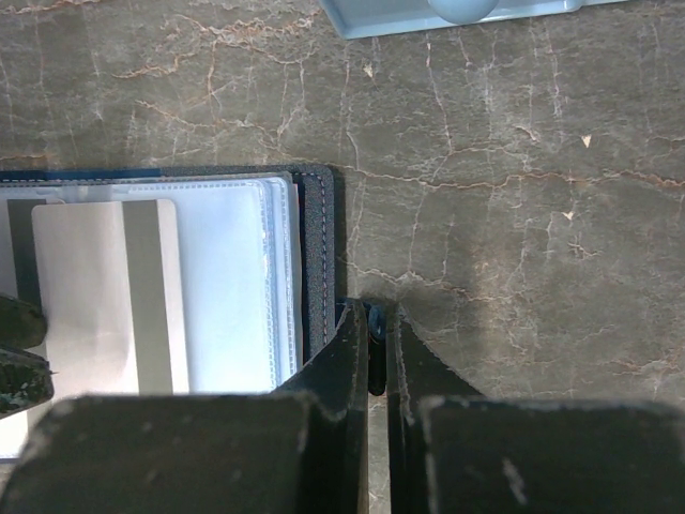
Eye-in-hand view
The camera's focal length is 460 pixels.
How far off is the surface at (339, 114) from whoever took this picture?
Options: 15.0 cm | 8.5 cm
15.0 cm
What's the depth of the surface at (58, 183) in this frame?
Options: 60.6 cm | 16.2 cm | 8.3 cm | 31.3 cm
16.2 cm
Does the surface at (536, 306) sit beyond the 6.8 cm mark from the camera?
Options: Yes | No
Yes
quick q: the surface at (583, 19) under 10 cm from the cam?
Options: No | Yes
No
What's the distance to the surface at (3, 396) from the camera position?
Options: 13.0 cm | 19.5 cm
13.0 cm
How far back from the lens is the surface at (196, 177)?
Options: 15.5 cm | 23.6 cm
15.5 cm
